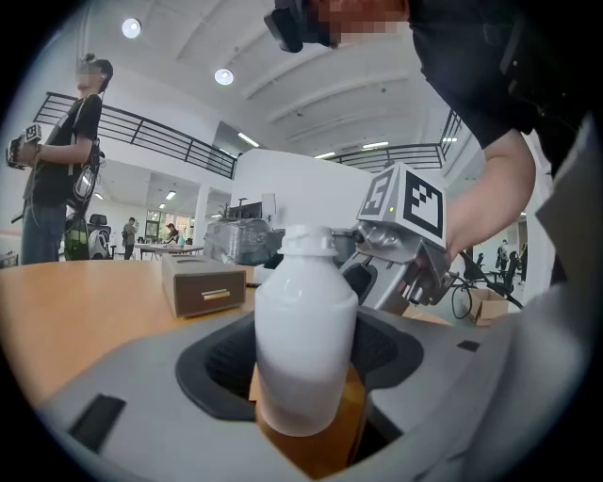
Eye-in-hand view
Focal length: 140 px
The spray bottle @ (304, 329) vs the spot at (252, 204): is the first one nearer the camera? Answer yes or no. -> yes
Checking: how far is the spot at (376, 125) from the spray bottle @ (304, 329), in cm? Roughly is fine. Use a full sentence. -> The distance from the spot at (376, 125) to the spray bottle @ (304, 329) is 982 centimetres.
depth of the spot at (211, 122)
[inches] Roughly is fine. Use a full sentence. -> The spot at (211, 122) appears at a camera distance of 173 inches.
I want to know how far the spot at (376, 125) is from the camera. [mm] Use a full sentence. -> The spot at (376, 125) lies at roughly 6203 millimetres from the camera.
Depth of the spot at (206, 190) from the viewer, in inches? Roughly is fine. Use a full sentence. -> The spot at (206, 190) is at a depth of 182 inches.
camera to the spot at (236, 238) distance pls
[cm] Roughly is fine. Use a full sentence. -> Relative to the camera, the spot at (236, 238) sits at a depth of 152 centimetres.
